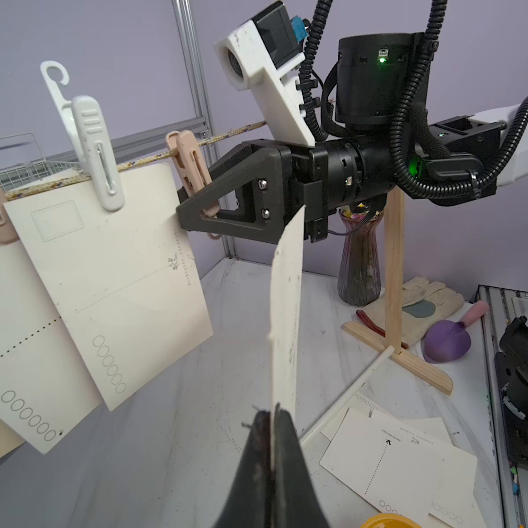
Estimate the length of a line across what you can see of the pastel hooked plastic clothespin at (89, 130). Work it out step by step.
True size ≈ 2.2 cm
Opposite edges: (70, 139), (105, 124)
Size in the image = √((105 - 70)² + (139 - 124)²) = 38 px
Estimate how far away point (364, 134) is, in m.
0.23
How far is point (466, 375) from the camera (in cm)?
53.5
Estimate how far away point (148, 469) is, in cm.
45.6
